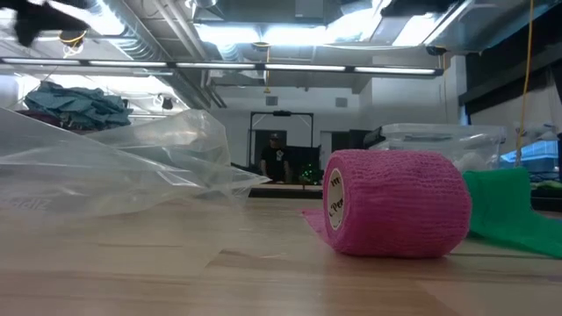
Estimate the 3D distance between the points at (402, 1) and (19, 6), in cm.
56.4
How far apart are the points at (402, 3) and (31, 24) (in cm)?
55.7
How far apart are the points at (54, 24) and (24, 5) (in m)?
0.04
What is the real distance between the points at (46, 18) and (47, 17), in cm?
0.3
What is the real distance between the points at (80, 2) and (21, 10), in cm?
9.1
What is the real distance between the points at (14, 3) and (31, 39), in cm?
5.3
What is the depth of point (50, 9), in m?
0.44
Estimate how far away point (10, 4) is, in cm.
40.8
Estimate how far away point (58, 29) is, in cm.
43.9
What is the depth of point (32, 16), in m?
0.43
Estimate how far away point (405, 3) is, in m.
0.44
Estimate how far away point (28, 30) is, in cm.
46.2
